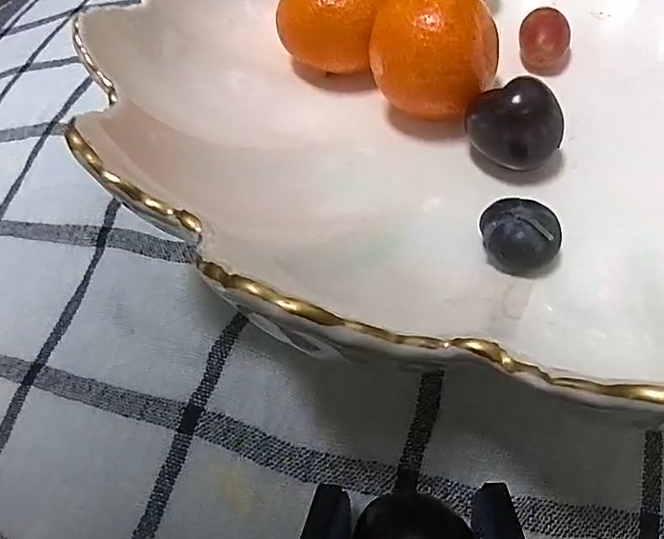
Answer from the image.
What's the as-the-crow-flies distance from the surface at [400, 395] to the blueberry seen at [521, 233]? Report lengths in mm. Digits only.
51
From the camera, how far is the red grape seen at [542, 36]? Report lengths in mm. Digits only.
190
Judging from the image, how far is the red grape seen at [542, 36] from the surface at [652, 435]? Report lengths in mm. Digits only.
142
How distant is the surface at [342, 149] from the surface at [65, 30]? Report lengths in mm. Digits only.
216
